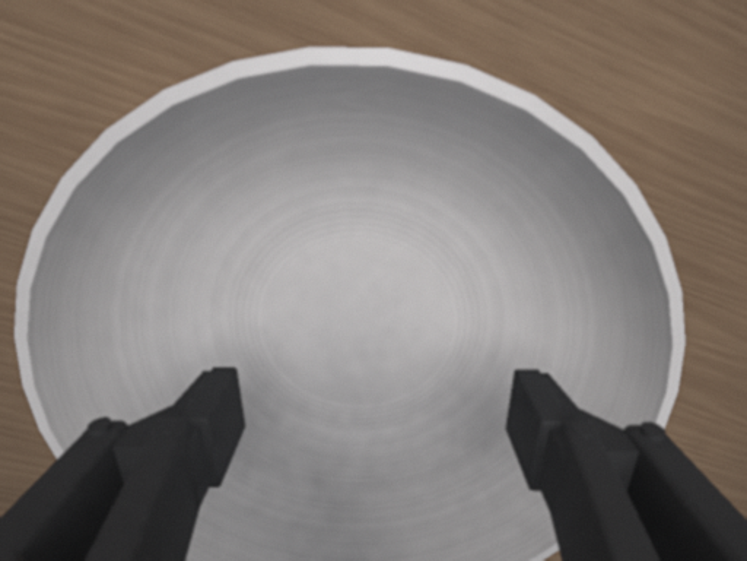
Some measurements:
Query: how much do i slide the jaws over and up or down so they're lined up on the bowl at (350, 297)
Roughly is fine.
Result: 9 millimeters to the left and 11 millimeters up
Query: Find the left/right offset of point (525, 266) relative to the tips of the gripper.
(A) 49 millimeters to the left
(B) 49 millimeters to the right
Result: (B) 49 millimeters to the right
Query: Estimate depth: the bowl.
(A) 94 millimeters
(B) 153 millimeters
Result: (B) 153 millimeters
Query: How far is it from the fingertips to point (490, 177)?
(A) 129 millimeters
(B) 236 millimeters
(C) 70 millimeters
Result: (C) 70 millimeters
